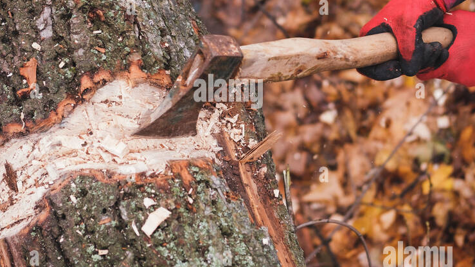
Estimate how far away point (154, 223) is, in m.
1.266
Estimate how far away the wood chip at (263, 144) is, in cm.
147.4
